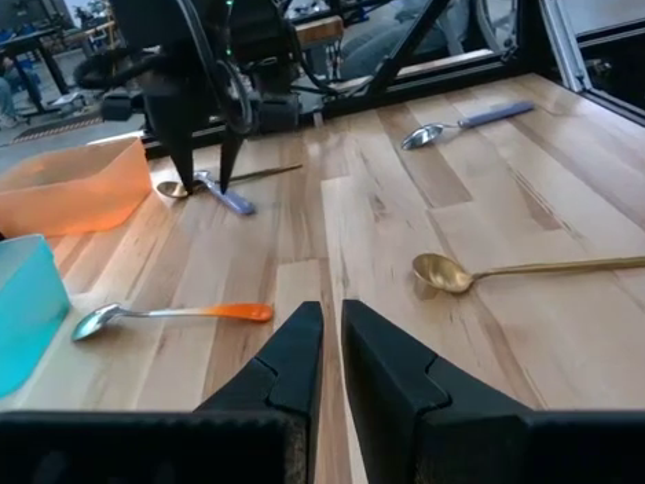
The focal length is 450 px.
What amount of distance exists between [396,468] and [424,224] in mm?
322

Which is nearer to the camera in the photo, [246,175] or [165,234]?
[165,234]

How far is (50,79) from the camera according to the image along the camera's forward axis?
4.993 m

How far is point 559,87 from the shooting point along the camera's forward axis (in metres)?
0.574

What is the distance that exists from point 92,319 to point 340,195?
0.827ft

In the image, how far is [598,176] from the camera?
1.268ft

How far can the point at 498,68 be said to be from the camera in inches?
24.84

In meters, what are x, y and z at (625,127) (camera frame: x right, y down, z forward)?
(0.295, -0.112, 0.452)

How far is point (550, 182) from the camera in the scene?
15.57 inches

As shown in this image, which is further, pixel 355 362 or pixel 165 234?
pixel 165 234

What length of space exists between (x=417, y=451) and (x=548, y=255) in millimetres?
294

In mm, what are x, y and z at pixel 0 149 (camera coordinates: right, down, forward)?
(-3289, -949, 4319)

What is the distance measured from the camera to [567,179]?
39.5 centimetres

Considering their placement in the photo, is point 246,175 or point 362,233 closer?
point 362,233

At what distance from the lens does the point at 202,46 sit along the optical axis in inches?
12.00

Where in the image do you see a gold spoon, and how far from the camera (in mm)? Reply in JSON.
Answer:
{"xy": [252, 172], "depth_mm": 544}

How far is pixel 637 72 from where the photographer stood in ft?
2.085

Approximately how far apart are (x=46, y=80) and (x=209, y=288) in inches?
232.28
